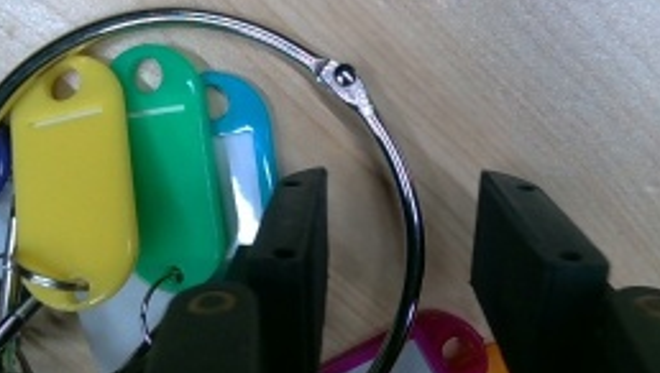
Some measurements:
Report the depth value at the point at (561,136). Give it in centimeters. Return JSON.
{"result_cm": 11.2}

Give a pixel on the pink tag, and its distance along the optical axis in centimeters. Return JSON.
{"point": [415, 371], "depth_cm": 11.8}

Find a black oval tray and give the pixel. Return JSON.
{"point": null}

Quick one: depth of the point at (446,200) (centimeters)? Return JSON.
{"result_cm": 11.5}

